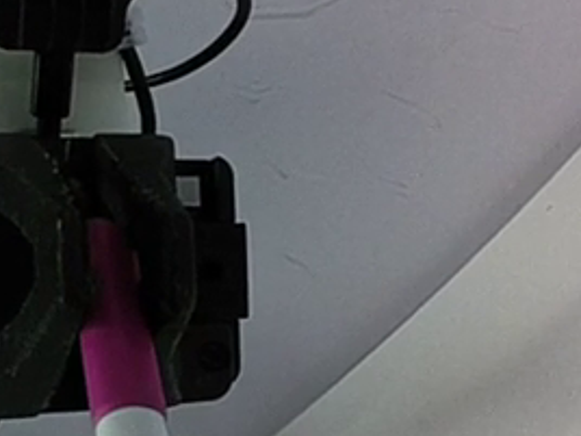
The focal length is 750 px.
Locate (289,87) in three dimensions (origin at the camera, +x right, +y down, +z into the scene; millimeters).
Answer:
(0, -110, 627)

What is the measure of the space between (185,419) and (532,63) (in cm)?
47.1

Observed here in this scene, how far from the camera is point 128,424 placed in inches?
3.76

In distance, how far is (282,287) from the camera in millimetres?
679

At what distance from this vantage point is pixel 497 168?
0.70 meters

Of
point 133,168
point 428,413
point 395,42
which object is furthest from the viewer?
point 395,42

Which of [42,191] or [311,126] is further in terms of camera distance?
[311,126]

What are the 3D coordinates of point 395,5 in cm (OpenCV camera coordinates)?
(9.4, -18.2, 62.6)

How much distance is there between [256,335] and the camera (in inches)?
27.14

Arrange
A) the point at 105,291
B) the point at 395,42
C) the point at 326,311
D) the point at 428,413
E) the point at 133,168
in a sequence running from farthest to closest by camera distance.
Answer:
1. the point at 326,311
2. the point at 395,42
3. the point at 428,413
4. the point at 133,168
5. the point at 105,291

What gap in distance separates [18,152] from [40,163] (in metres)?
0.01

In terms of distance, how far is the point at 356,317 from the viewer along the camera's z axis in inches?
27.83

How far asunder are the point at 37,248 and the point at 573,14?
2.189 feet

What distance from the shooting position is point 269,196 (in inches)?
25.62

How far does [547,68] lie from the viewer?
2.227 ft

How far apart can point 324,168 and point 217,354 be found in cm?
46.7

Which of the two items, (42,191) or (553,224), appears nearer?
(42,191)

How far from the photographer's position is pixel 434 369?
618 millimetres

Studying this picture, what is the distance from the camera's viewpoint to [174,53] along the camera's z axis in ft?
1.96

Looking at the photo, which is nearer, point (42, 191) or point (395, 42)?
point (42, 191)

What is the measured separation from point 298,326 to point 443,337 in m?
0.14

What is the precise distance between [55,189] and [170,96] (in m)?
0.50

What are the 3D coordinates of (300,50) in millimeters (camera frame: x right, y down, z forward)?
(10, -140, 619)
